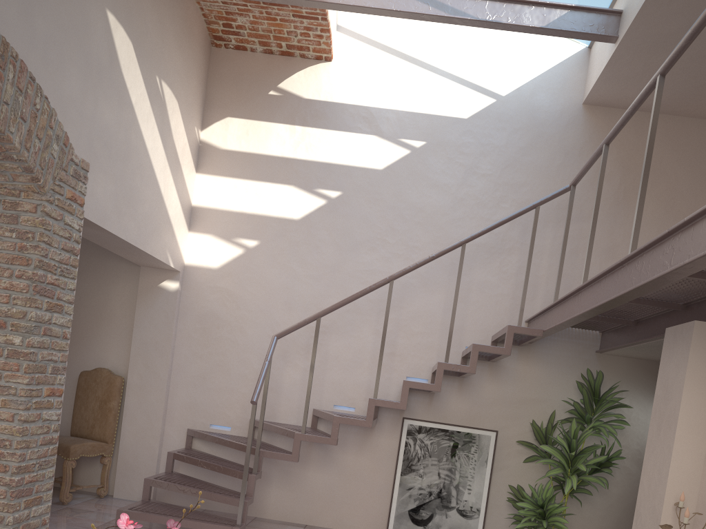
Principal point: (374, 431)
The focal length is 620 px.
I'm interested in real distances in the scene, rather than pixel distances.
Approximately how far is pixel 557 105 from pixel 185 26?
334 cm

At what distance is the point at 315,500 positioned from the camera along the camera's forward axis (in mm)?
6057

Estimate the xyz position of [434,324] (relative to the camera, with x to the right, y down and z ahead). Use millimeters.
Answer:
(573, -1016, 5917)

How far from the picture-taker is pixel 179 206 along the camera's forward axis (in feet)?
18.6

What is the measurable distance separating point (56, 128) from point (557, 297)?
11.8ft

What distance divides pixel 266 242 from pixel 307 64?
1689 mm

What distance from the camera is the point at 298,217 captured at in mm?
5925

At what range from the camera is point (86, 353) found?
609cm

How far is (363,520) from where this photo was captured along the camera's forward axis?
605cm

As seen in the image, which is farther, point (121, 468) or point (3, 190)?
point (121, 468)

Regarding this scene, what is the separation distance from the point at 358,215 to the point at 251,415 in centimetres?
239

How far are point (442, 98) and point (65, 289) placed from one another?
12.6 feet

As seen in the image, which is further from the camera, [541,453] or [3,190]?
[541,453]

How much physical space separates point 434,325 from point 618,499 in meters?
2.40

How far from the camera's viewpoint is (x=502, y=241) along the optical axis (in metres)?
5.85

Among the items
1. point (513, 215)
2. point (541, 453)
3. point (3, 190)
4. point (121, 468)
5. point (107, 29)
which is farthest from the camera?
point (121, 468)

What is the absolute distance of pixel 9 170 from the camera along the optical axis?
354 cm

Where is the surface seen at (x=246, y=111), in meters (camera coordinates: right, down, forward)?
(-1.20, -3.02, 5.90)

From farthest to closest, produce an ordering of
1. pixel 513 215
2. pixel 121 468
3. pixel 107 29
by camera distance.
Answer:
1. pixel 121 468
2. pixel 513 215
3. pixel 107 29

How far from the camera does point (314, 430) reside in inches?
222

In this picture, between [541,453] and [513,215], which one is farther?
[541,453]

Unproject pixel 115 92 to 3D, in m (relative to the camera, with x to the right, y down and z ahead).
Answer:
(-1.78, -2.33, 4.29)

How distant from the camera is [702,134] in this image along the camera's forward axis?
5713 millimetres
